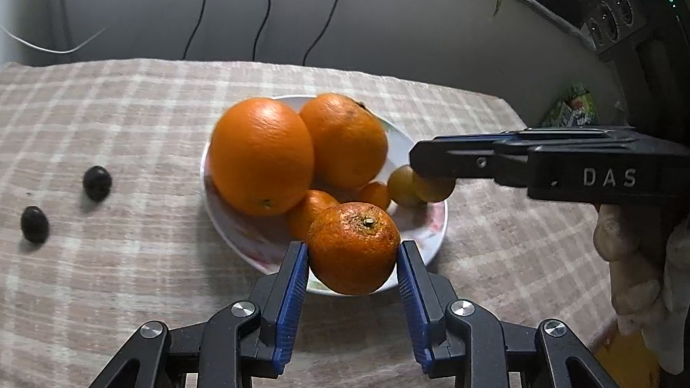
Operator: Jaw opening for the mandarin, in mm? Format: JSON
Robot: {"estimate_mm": 34}
